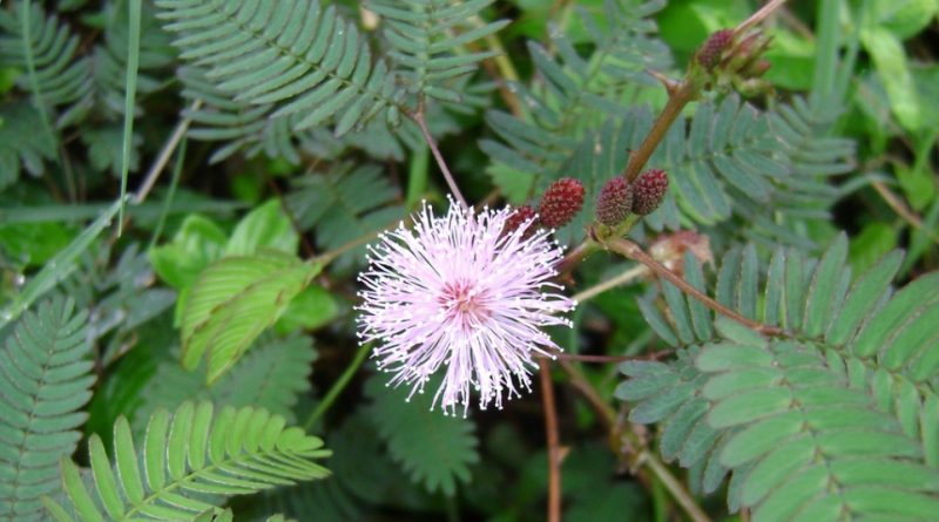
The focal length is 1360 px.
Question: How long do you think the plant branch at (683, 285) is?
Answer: Around 0.016m.

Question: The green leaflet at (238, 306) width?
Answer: Around 0.008m.

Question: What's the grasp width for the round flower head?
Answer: Around 0.018m.

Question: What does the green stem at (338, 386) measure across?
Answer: Around 0.001m.

